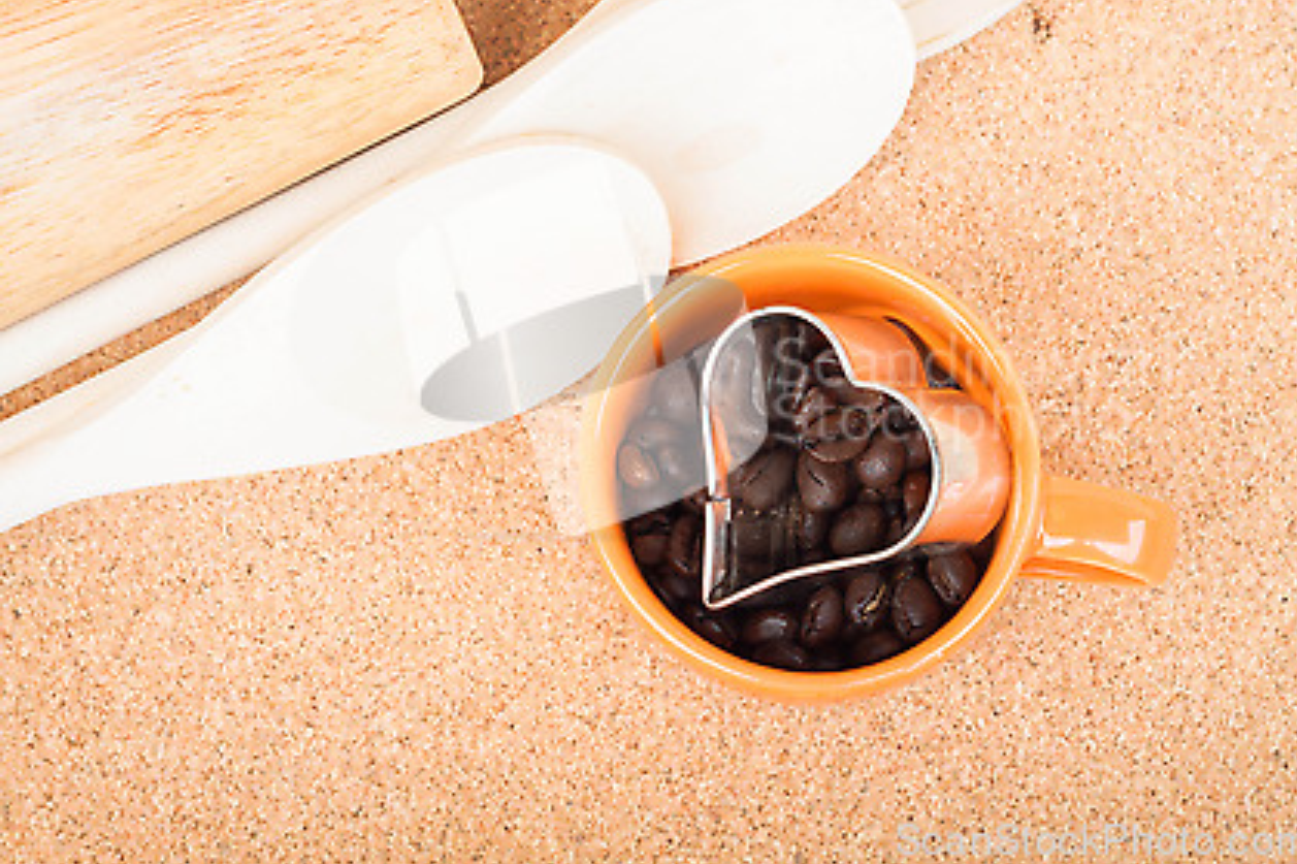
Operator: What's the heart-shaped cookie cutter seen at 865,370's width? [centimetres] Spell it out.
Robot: six centimetres
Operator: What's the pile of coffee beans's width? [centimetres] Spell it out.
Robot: seven centimetres
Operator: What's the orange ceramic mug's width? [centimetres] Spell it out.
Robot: eight centimetres
